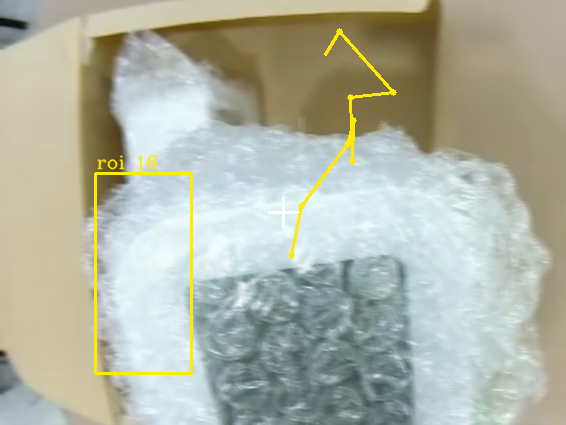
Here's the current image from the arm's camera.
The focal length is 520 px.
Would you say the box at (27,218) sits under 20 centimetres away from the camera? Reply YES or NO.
NO

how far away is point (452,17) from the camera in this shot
roughly 28.0 centimetres

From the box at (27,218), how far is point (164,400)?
roughly 25.6 centimetres

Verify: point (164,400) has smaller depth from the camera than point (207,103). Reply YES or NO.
YES

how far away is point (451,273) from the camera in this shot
roughly 8.2 centimetres

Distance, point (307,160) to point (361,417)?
roughly 4.9 centimetres

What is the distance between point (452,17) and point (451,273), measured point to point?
roughly 24.4 centimetres

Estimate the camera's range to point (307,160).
roughly 9.1 centimetres

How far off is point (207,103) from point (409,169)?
roughly 18.4 centimetres

